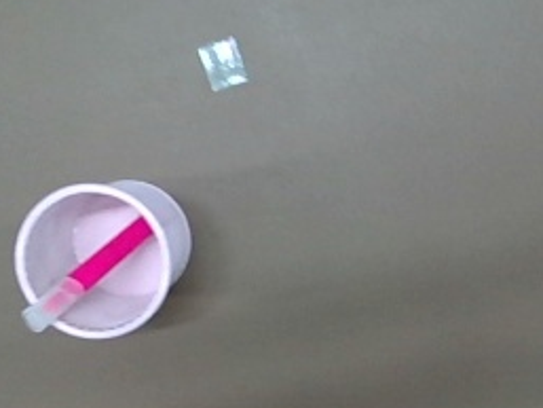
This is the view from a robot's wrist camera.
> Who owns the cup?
The photo can't tell us who owns it.
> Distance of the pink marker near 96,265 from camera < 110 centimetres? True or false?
true
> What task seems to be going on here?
It may be a pick-and-place or tidying task with small tabletop items, though no action is clearly visible.
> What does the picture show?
A pale cup holding a bright pink stick-like object with a translucent end sits on a plain grey-brown surface, with a small shiny square piece lying apart from it.
